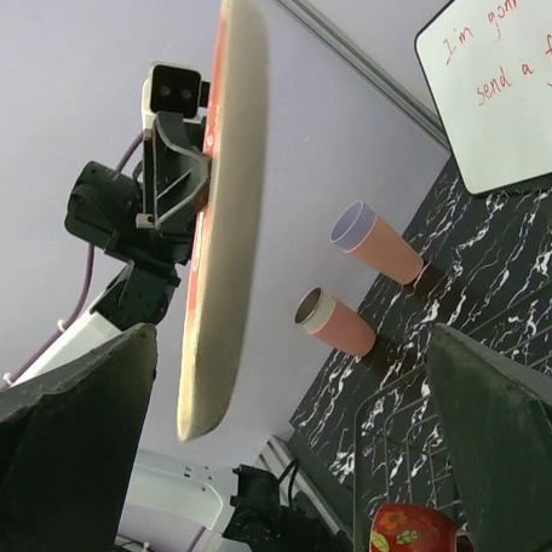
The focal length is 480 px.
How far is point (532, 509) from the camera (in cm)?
7.9
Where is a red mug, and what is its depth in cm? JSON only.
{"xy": [404, 527], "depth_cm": 39.8}
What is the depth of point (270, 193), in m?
0.917
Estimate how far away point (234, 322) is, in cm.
14.7
